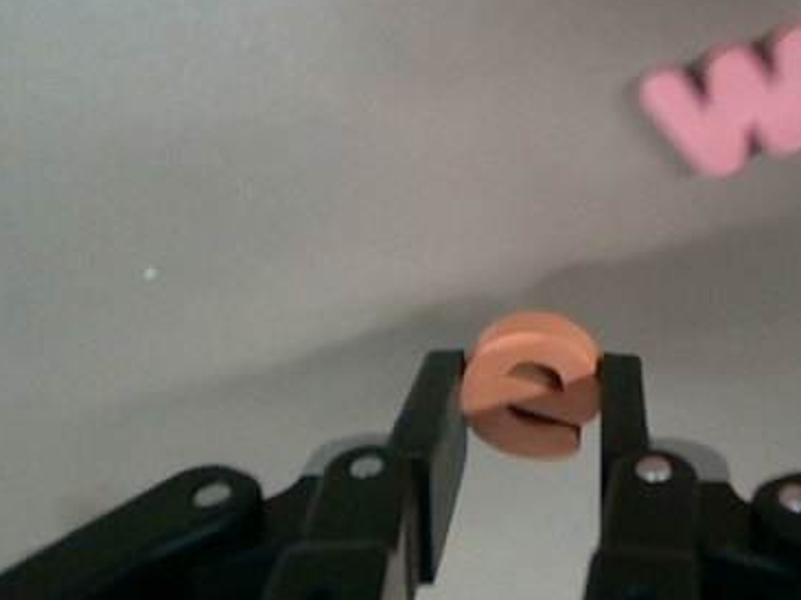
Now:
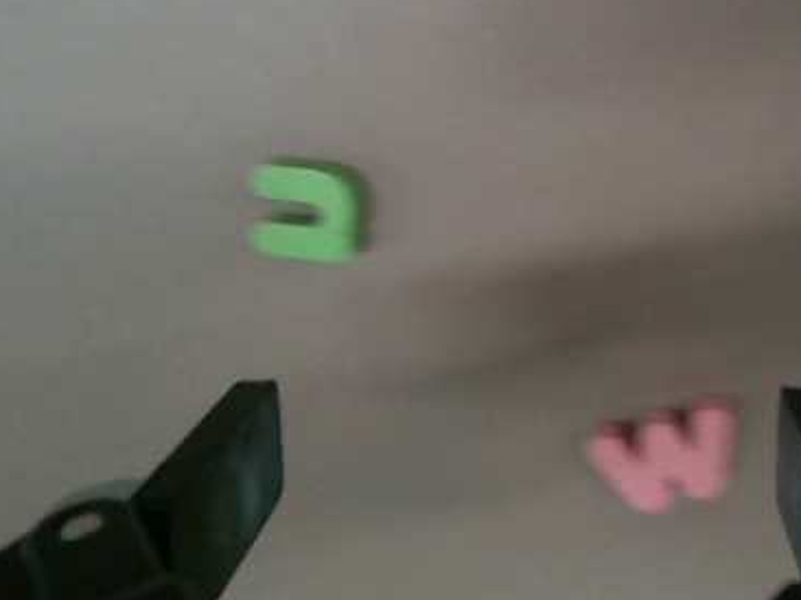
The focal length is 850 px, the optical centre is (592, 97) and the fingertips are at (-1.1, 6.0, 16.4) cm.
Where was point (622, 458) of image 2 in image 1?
[690, 104]
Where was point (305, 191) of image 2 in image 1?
out of view
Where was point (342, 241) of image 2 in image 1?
out of view
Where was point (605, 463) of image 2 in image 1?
[667, 112]
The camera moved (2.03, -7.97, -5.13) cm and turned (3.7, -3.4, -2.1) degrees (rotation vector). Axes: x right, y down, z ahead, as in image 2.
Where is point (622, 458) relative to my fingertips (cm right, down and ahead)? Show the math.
In image 1: (690, 104)
Lens distortion: small
With the camera's turn undone = (690, 104) rotated by (-3.7, 3.4, 2.1) degrees = (741, 164)
Shift in y = 164 − 458 = -294 px
Pixels from centre = 164 − 97 = 67 px
Depth = (focal length × move down − pixels from centre × move ahead) ÷ shift = (850 × (-7.97) − 67 × (-5.13)) ÷ (-294) = (-6774.5 − (-343.71)) ÷ (-294) = -6430.79 ÷ (-294) = 21.9 cm
Right of the camera = (x − centre x) × depth ÷ focal length = (622 − 592) × 21.9 ÷ 850 = 0.8 cm
Down from the camera = (y − centre y) × depth ÷ focal length = (458 − 97) × 21.9 ÷ 850 = 9.3 cm
From the fingertips = (right, down, depth) − fingertips = (0.8, 9.3, 21.9) − (-1.1, 6.0, 16.4) = (1.9, 3.3, 5.5) cm
Between the fingers? no
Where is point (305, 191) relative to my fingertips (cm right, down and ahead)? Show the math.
In image 1: out of view, so can't triangulate
Estimated depth ≈ 20.3 cm
Right of the camera = (x − centre x) × depth ÷ focal length = (305 − 592) × 20.3 ÷ 850 = -6.9 cm
Down from the camera = (y − centre y) × depth ÷ focal length = (191 − 97) × 20.3 ÷ 850 = 2.2 cm
From the fingertips = (right, down, depth) − fingertips = (-6.9, 2.2, 20.3) − (-1.1, 6.0, 16.4) = (-5.8, -3.8, 3.9) cm
Between the fingers? no
